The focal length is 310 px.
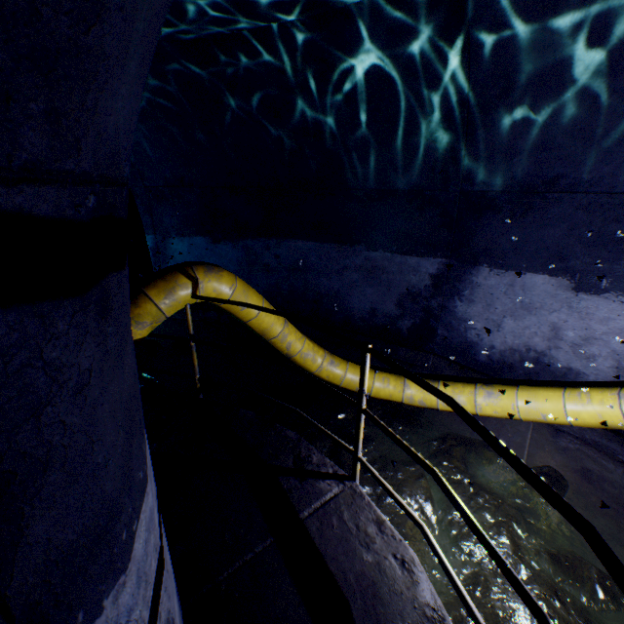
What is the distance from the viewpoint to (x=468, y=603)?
1.59m

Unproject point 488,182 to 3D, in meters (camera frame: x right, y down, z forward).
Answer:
(2.20, -1.61, 3.88)

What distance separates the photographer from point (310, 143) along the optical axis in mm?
4750

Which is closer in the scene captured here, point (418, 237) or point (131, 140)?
point (131, 140)

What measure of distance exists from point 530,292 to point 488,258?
2.17ft

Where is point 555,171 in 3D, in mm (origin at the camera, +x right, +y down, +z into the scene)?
(2612, -1513, 3350)

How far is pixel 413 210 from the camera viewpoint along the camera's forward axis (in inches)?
182

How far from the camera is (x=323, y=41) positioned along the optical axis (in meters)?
3.38

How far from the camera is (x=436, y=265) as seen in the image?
473cm

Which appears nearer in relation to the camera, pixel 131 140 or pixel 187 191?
pixel 131 140

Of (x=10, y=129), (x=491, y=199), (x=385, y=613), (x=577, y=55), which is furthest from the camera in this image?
(x=491, y=199)

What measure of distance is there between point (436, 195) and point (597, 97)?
180 centimetres

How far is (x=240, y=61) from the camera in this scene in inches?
153

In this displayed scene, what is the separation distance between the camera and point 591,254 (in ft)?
11.1

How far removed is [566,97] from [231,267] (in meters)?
5.46

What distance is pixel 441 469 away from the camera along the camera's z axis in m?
3.62

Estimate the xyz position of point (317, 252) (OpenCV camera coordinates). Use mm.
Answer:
(98, -1096, 5703)

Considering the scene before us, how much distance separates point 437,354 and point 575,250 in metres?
2.33

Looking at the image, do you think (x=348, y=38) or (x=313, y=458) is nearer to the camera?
(x=313, y=458)

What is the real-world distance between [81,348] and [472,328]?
490cm

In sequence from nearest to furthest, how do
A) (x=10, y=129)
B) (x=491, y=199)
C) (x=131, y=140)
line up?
(x=10, y=129), (x=131, y=140), (x=491, y=199)

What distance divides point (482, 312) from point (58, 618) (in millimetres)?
4855

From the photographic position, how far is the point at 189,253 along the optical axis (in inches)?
255
